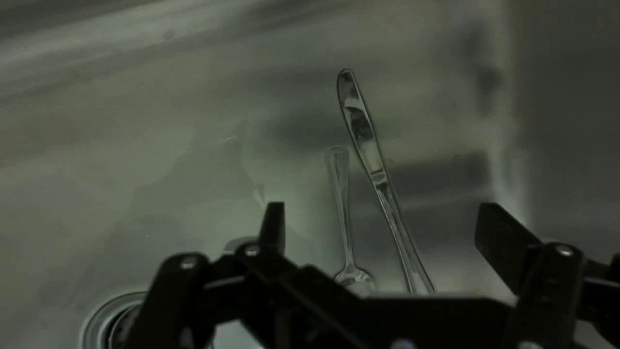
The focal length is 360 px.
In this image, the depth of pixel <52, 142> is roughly 0.266 m.
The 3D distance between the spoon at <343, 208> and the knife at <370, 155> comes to 0.051 m.
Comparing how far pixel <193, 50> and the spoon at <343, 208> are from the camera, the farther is the spoon at <343, 208>.
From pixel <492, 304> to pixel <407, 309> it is 0.023 m.
